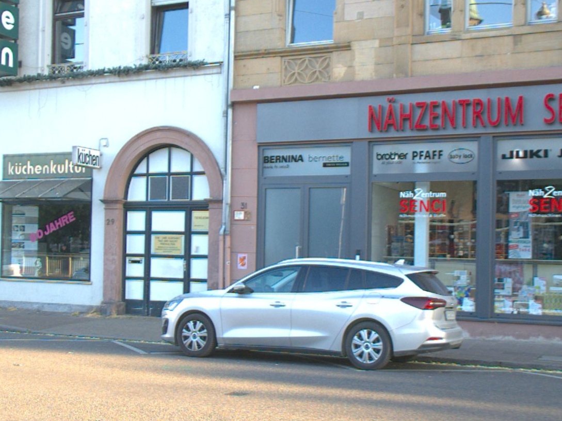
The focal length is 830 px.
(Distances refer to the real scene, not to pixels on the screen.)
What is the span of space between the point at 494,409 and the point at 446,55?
8.88m

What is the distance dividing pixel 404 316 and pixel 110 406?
15.4 feet

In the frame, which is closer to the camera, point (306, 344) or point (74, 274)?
point (306, 344)

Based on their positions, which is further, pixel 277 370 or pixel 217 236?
pixel 217 236

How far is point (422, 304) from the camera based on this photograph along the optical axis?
11.1m

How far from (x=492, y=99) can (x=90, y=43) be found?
930 cm

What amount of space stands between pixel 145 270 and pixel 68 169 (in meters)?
3.00

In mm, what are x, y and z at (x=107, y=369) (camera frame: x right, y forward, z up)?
(-2219, 10622, -1946)

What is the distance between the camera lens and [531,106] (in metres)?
14.8

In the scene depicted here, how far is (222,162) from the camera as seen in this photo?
17.5 metres

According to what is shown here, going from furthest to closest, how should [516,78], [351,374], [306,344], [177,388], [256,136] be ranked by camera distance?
[256,136], [516,78], [306,344], [351,374], [177,388]

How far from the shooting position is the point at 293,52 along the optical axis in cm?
1696

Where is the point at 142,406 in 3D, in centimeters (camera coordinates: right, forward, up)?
(-134, 802, -181)

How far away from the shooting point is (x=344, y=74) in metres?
16.5

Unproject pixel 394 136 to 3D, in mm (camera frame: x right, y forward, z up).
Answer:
(2169, 15964, 1338)

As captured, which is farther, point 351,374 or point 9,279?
point 9,279

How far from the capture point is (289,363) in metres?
11.8

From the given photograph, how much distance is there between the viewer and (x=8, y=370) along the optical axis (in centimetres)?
1031

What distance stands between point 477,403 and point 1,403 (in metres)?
4.70

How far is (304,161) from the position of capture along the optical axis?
55.7 feet

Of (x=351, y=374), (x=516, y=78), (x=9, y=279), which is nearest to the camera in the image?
(x=351, y=374)

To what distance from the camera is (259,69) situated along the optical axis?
1731 cm

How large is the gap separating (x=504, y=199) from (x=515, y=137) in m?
3.43
